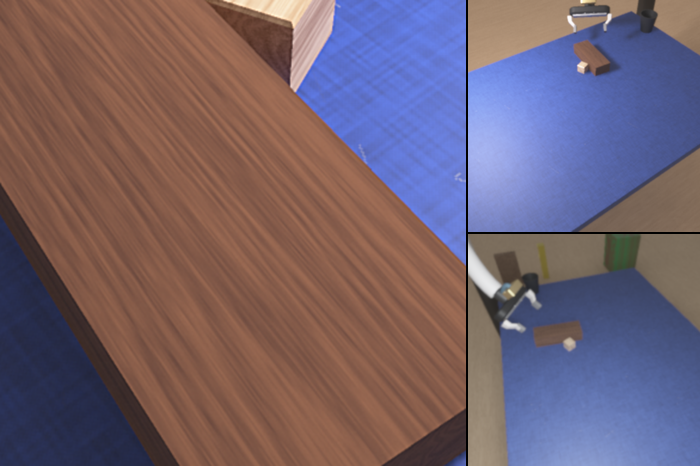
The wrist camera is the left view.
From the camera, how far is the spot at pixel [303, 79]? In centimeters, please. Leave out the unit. 23.5
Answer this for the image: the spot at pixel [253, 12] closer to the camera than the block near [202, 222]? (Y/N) N
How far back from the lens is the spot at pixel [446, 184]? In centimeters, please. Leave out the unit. 21.7
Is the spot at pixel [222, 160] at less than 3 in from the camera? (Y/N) N
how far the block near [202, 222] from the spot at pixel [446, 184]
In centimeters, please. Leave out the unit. 8.0
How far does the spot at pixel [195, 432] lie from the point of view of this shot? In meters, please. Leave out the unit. 0.141
